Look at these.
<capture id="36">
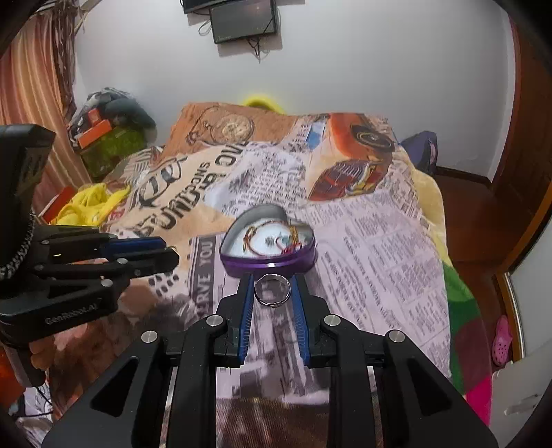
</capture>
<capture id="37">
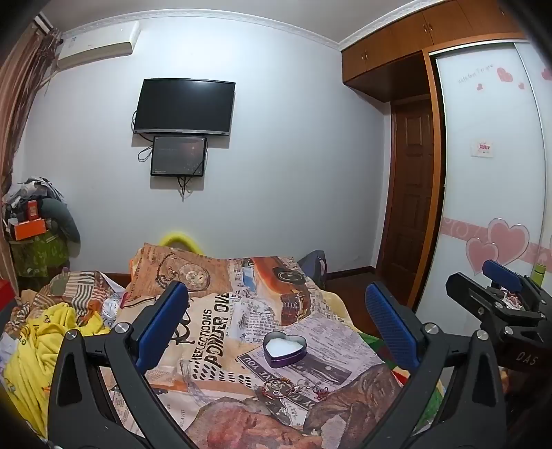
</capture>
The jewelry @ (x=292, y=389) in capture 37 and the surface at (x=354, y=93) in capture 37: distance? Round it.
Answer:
238 centimeters or so.
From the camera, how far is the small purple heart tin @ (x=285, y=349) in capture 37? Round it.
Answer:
Its depth is about 42 centimeters.
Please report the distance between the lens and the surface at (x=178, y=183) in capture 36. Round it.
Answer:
Approximately 37 centimeters.
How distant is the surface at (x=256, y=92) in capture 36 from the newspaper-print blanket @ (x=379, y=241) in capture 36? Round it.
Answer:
Around 135 centimeters.
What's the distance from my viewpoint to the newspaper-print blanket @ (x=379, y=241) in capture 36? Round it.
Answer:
About 23 centimeters.
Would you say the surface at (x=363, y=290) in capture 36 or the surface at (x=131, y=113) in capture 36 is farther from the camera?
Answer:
The surface at (x=131, y=113) in capture 36 is the more distant one.
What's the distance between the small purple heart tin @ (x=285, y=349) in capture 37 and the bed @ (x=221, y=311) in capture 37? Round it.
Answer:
Roughly 21 centimeters in a straight line.
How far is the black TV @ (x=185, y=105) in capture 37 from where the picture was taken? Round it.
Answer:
It's roughly 126 centimeters from the lens.
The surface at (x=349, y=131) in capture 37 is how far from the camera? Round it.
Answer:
The depth is 188 centimeters.
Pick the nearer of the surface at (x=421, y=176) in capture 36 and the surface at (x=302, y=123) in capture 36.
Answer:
The surface at (x=421, y=176) in capture 36, by the look of it.
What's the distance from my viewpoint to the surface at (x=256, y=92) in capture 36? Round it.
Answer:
It's 120 centimeters away.
